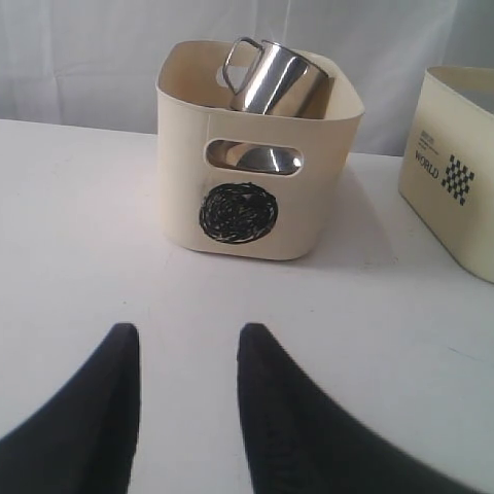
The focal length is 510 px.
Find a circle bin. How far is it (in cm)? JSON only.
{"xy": [223, 210], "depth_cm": 43.7}
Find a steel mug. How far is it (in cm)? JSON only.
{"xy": [281, 81], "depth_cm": 52.6}
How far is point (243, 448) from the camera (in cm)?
30.0
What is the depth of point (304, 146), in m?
0.397
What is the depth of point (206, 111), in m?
0.384
